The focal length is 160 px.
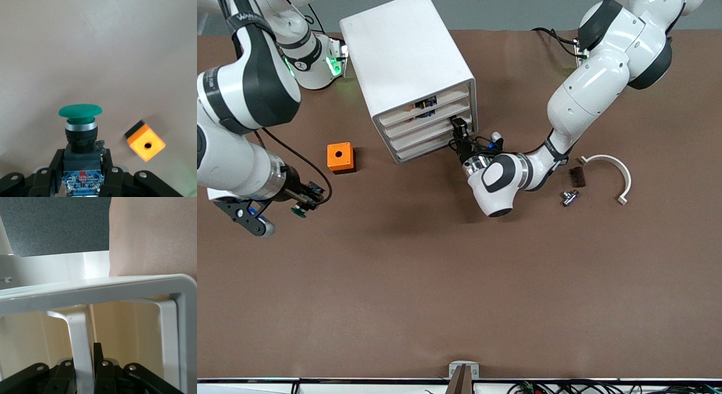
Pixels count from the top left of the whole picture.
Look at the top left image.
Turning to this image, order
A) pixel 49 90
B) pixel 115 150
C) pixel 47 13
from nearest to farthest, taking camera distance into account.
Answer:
pixel 47 13
pixel 49 90
pixel 115 150

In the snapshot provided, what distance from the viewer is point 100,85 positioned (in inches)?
17.41

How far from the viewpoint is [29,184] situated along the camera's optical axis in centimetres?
10.9

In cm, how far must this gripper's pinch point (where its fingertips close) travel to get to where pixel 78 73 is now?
29.6

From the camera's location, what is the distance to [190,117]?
19.67 inches

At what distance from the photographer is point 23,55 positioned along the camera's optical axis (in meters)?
0.401

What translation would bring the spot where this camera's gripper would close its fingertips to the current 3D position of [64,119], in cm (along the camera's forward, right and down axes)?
(29.6, -8.3, 0.0)

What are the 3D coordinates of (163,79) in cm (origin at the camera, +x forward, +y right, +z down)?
(45.6, 18.4, -5.3)

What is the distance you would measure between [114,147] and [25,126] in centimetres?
27.7

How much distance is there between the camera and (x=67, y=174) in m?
0.132

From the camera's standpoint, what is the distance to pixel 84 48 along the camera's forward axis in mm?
411

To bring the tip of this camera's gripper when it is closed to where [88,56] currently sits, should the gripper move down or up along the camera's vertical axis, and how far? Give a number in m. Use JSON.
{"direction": "up", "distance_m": 0.171}

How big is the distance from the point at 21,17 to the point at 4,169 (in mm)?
450

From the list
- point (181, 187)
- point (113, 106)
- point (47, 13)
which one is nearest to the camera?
point (47, 13)

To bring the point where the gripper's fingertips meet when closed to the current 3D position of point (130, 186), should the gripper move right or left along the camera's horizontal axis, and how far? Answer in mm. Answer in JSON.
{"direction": "right", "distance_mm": 37}

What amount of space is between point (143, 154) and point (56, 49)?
372 millimetres

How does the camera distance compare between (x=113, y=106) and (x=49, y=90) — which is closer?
(x=49, y=90)

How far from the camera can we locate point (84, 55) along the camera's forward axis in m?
0.416

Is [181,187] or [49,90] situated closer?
[49,90]

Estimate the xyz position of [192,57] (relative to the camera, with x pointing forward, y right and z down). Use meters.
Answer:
(0.446, 0.261, -0.114)

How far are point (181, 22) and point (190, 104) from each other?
9.29 inches

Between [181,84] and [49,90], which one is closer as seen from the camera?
[49,90]

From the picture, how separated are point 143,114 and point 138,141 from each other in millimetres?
87

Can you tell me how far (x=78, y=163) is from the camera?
131 mm

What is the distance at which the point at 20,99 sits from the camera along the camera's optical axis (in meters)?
0.430

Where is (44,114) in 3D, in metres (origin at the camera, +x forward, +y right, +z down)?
(0.450, -0.155, 0.046)

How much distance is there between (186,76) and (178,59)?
0.056 m
